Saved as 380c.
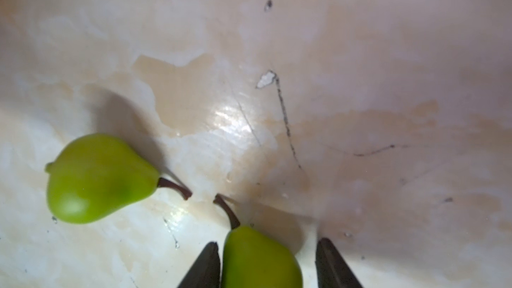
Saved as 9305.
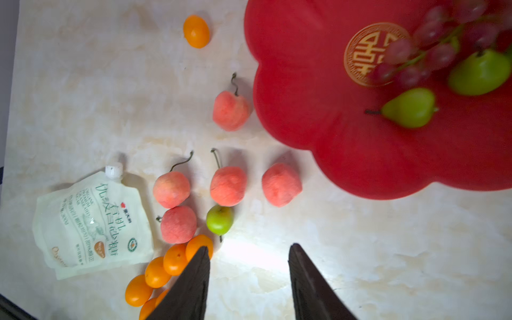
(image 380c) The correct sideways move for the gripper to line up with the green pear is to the left.
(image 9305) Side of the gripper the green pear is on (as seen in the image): right
